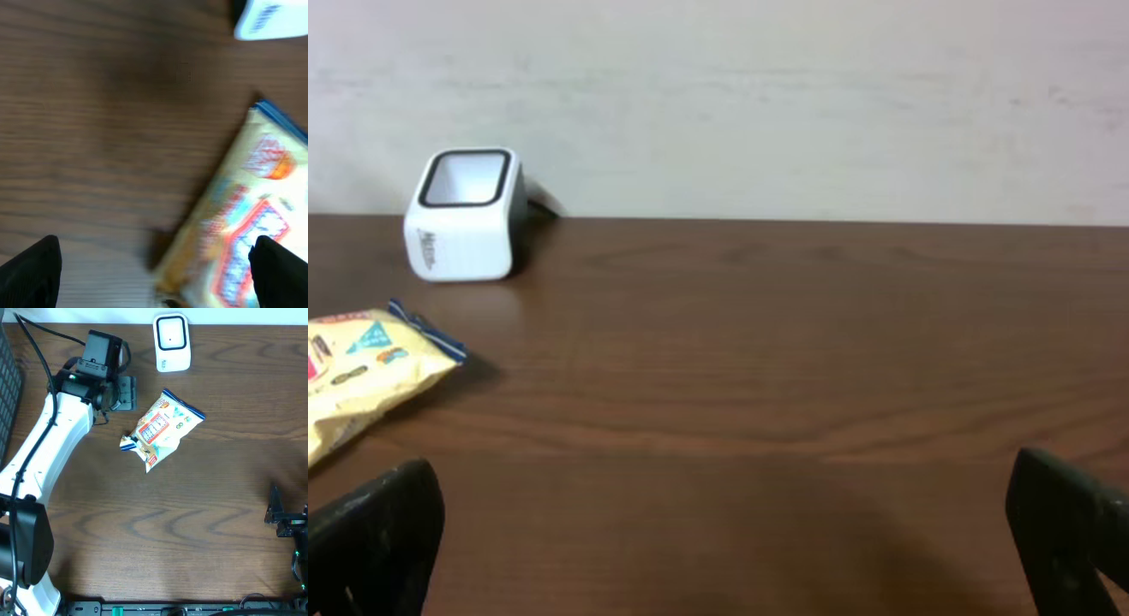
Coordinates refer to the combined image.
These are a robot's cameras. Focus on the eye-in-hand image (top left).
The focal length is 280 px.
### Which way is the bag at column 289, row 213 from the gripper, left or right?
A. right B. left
A

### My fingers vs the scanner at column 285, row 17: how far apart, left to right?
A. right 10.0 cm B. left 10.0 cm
A

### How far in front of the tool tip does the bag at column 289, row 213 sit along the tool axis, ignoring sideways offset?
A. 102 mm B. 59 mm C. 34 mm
A

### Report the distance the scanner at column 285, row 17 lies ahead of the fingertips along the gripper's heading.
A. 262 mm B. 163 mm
B

